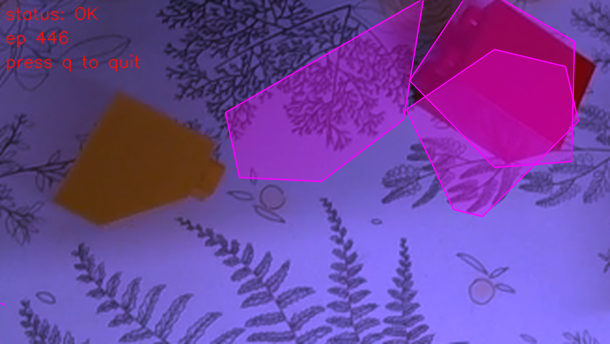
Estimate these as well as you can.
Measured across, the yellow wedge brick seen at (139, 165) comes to 1.1 in.
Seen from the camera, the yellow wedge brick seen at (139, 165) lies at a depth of 7.1 in.
